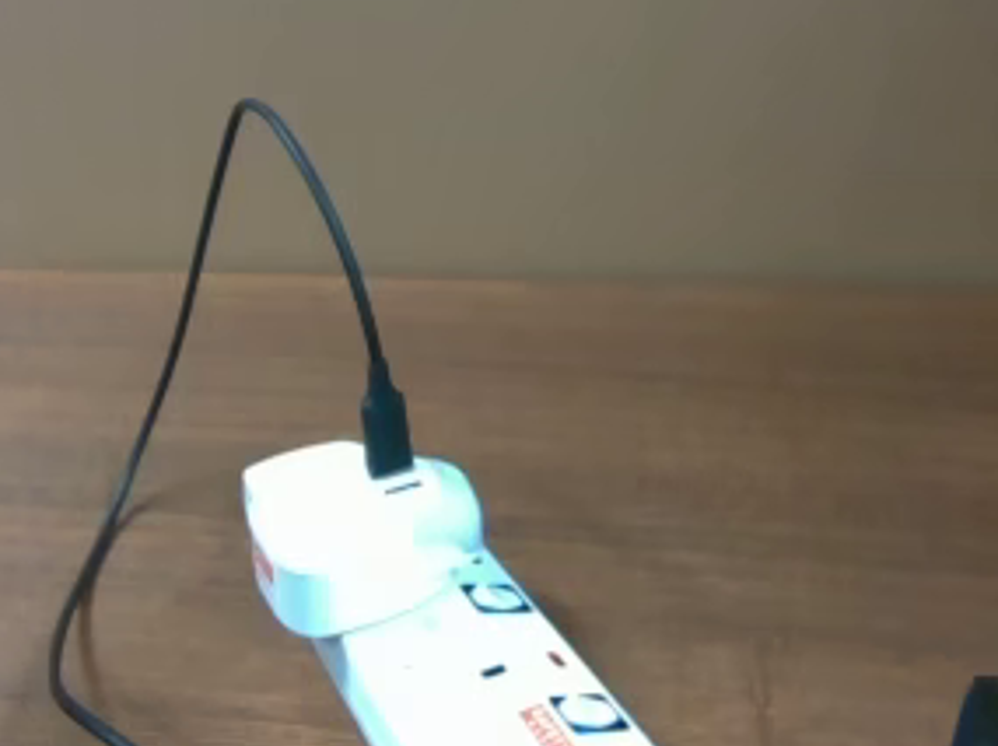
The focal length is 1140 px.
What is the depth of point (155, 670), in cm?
36.7
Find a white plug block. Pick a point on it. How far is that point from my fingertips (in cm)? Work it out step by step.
Where the fingertips would meet: pixel (400, 729), depth: about 9.5 cm
White plug block: pixel (362, 541), depth: about 33.6 cm
Ahead = object depth - fingertip depth = 33.6 - 9.5 = 24.1 cm
Right of the fingertips: about -1.2 cm
Down from the fingertips: about 3.3 cm
Total distance = sqrt(ahead^2 + right^2 + down^2) = sqrt(24.1^2 + (-1.2)^2 + 3.3^2) = 24.4 cm
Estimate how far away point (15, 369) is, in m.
0.559
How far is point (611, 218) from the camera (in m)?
0.631
